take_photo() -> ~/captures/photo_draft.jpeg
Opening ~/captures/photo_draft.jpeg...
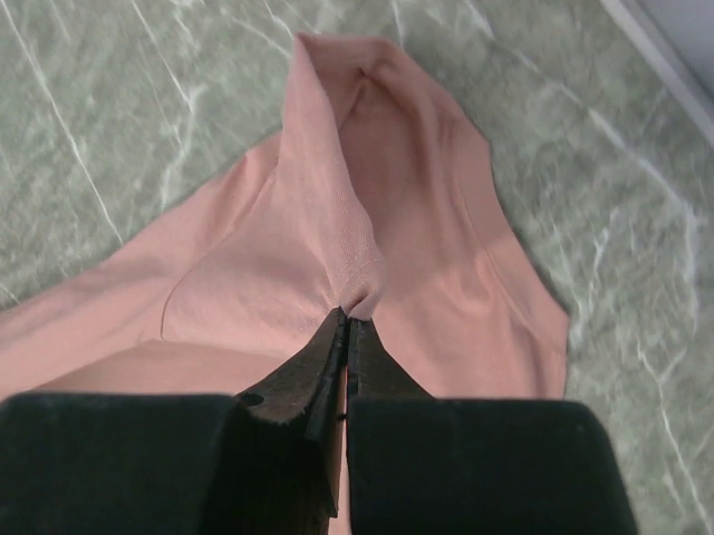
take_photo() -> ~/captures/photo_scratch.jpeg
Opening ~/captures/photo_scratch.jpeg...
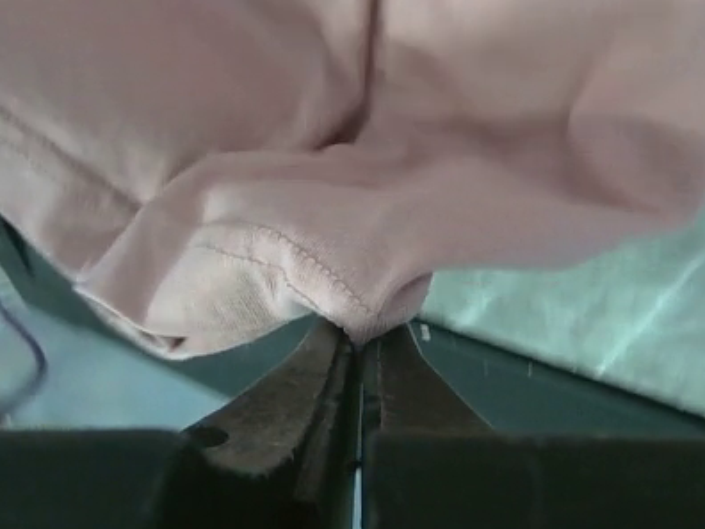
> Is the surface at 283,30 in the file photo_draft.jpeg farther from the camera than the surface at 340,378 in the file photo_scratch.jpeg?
yes
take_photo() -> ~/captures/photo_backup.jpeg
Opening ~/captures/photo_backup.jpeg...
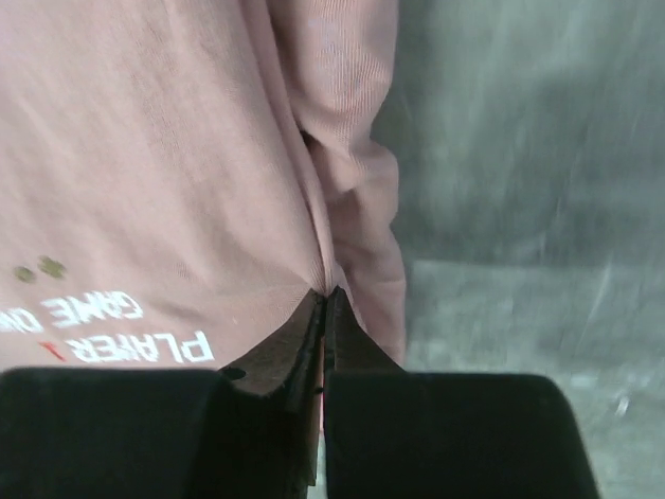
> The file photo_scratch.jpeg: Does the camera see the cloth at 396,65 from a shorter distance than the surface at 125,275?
no
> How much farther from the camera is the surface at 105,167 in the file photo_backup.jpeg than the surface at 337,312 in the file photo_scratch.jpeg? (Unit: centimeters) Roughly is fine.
3 cm
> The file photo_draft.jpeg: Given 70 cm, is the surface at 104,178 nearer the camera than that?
yes
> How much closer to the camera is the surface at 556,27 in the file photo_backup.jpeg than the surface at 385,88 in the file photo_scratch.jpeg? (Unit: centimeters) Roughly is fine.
10 cm
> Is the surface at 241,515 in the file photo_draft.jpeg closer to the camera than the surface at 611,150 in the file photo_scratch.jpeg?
yes
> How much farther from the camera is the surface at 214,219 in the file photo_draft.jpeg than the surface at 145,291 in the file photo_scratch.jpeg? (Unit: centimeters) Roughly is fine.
18 cm
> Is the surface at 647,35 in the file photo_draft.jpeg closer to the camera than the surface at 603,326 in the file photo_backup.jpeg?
no
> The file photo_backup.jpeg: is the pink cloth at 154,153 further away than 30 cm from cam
no
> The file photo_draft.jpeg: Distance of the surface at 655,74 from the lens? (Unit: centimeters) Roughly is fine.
27 cm
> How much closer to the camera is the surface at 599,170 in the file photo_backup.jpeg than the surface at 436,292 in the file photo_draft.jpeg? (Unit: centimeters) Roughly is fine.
20 cm
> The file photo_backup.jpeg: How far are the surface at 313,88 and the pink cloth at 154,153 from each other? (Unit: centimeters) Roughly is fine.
6 cm
